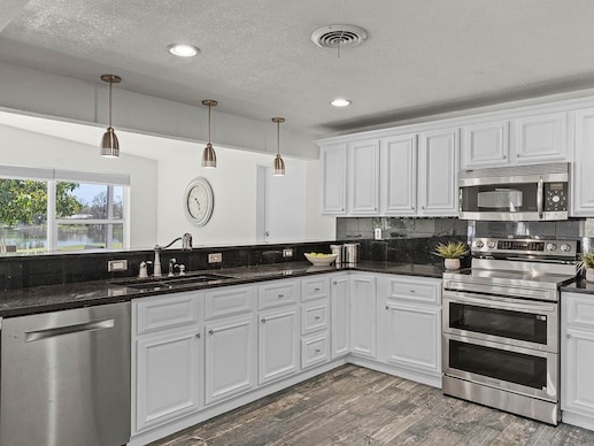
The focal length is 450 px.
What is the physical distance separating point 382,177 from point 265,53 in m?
1.95

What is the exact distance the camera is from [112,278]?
3133mm

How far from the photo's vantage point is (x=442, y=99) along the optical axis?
364 centimetres

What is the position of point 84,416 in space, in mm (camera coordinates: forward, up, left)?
(2370, -1011, 1110)

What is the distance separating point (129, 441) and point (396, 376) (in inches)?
85.9

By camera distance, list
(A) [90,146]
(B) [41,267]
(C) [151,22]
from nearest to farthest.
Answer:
(C) [151,22], (B) [41,267], (A) [90,146]

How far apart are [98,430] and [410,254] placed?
3.02 m

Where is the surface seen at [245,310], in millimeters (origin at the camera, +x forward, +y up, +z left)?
(3151, -612, 360)

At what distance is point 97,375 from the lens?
7.90 feet

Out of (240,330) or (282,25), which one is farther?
(240,330)

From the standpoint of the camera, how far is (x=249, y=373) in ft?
10.5

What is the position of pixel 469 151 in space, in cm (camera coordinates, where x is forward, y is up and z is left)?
(367, 58, -140)

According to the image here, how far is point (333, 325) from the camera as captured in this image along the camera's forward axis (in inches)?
153

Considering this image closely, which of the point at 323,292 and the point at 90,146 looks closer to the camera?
the point at 323,292

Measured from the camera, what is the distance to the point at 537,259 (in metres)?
3.50

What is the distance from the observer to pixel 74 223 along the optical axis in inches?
262

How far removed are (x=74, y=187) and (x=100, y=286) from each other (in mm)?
4483

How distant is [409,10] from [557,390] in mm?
2508

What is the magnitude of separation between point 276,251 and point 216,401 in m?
1.62

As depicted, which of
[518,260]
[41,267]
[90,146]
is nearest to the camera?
[41,267]

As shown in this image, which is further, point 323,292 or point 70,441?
point 323,292

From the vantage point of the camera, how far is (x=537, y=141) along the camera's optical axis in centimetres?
332

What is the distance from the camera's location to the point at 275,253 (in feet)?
14.0
